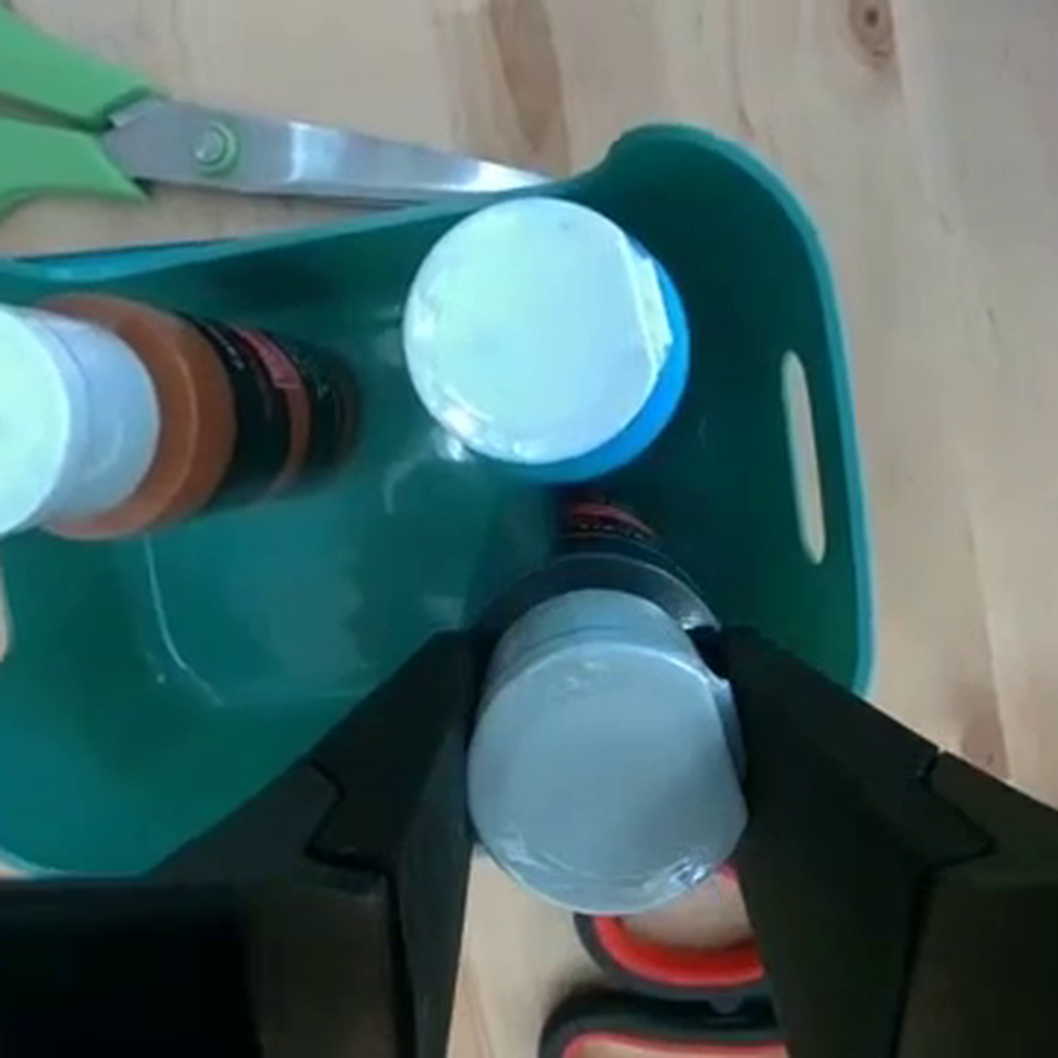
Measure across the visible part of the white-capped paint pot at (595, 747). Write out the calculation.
True size ~ 3.1 cm
Opposite edges: (585, 593), (618, 914)
Size in pixels = sqrt((618 - 585)**2 + (914 - 593)**2) = 323 px
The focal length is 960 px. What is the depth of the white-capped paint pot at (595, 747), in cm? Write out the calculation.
Distance from the camera = focal length * true size / size in pixels = 960 * 3.1 / 323 = 9.2 cm
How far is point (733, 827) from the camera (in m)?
0.09
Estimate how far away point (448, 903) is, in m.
0.08
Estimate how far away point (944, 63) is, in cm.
18.2
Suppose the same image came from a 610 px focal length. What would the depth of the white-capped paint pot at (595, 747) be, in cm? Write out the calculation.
Distance from the camera = focal length * true size / size in pixels = 610 * 3.1 / 323 = 5.9 cm
